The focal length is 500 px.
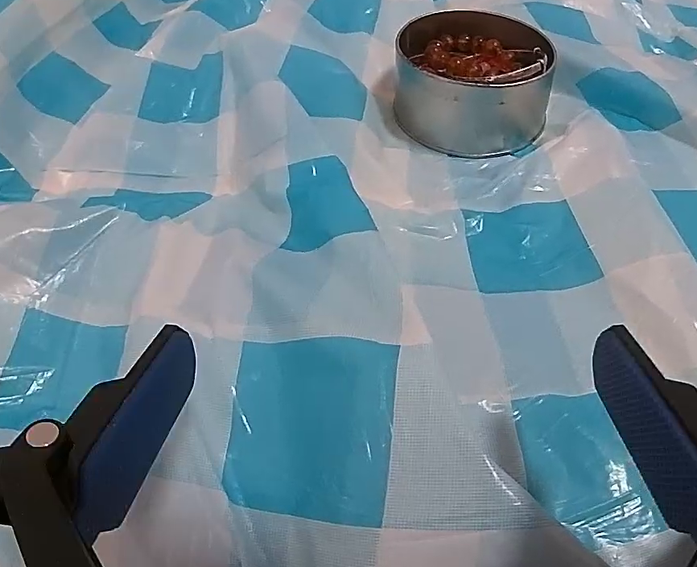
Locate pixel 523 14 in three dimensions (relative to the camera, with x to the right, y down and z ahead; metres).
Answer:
(0.132, -0.201, 0.319)

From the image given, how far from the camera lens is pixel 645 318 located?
17.1 centimetres

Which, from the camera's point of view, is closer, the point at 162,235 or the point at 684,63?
the point at 162,235

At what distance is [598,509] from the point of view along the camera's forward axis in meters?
0.128

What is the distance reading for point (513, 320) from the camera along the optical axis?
183 mm

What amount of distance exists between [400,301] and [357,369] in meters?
0.029

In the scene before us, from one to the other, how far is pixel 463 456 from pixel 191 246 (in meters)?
0.138

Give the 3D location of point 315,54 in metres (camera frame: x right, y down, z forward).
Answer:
(-0.022, -0.140, 0.283)

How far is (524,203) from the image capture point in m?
0.233

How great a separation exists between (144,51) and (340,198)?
198mm

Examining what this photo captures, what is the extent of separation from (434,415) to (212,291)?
0.095 m

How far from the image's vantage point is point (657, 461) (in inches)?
3.06

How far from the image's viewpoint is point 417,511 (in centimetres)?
12.0

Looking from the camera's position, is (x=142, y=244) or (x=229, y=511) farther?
(x=142, y=244)

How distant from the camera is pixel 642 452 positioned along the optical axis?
0.277ft

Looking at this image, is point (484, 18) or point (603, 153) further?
point (484, 18)

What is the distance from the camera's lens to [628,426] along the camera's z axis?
0.092 m

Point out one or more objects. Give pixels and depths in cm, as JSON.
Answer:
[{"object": "round metal tin", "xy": [472, 87], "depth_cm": 23.2}, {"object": "blue-and-white checked plastic sheet", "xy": [313, 416], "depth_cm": 14.6}]
